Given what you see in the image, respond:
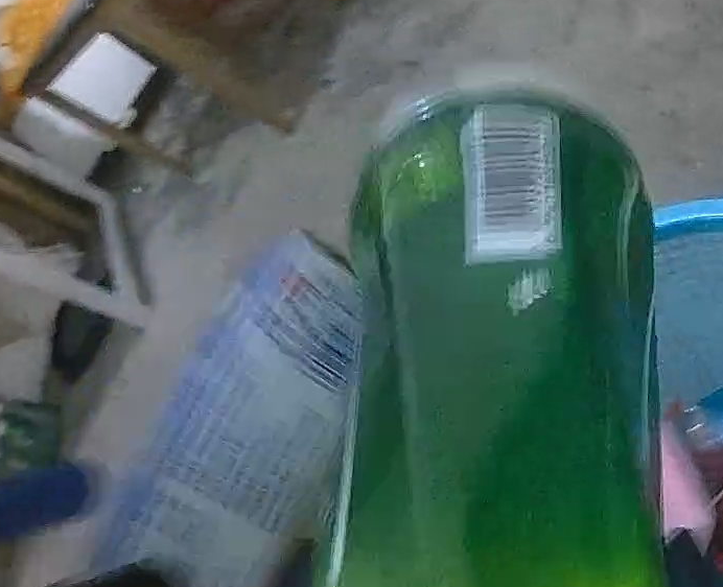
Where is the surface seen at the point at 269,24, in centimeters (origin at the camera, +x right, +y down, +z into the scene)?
(-22.5, -60.1, 135.2)

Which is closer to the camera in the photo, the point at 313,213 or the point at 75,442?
the point at 313,213

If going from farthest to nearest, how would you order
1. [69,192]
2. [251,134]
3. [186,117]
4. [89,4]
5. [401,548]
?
[69,192] > [186,117] > [251,134] > [89,4] > [401,548]

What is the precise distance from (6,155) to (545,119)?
1647 millimetres

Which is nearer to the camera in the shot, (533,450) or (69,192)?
(533,450)

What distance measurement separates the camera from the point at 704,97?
0.55 metres

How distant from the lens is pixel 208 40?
4.408 feet

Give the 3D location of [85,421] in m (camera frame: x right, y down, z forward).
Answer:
(-0.601, 0.248, 1.278)

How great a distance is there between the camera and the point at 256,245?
1.00m

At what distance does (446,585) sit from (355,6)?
1177 mm

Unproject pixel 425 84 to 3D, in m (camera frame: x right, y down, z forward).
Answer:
(0.079, -0.290, 0.858)

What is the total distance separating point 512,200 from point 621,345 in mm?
31

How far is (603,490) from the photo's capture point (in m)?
0.08

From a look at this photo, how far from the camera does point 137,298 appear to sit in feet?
4.12

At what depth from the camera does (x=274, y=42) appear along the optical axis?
50.94 inches

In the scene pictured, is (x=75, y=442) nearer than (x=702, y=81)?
No

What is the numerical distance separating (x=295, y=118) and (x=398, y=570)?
1.06m

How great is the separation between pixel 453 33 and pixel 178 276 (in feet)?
2.11

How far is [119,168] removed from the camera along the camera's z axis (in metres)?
1.71

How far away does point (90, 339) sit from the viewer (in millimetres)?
1348

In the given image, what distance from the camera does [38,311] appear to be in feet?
5.02

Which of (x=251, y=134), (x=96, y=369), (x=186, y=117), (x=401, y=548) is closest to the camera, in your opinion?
(x=401, y=548)

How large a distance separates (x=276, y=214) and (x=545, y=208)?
909mm
